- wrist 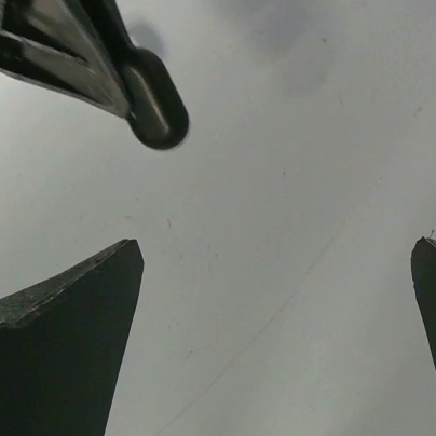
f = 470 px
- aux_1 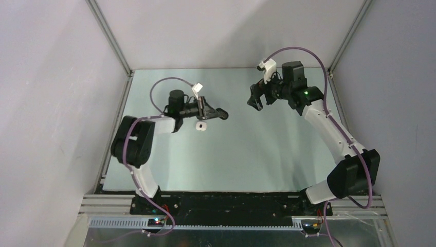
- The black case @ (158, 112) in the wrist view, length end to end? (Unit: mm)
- 59 millimetres
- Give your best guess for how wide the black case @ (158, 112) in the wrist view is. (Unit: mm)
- 30 millimetres
